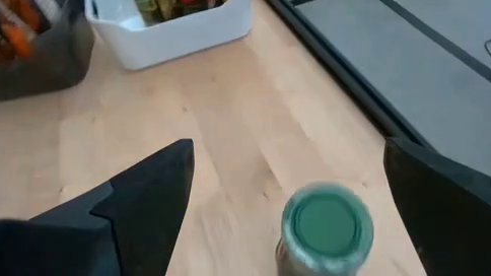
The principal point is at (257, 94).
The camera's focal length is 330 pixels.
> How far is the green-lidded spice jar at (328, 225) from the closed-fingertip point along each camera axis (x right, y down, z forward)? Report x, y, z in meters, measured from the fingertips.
(0.023, 0.045, 0.050)
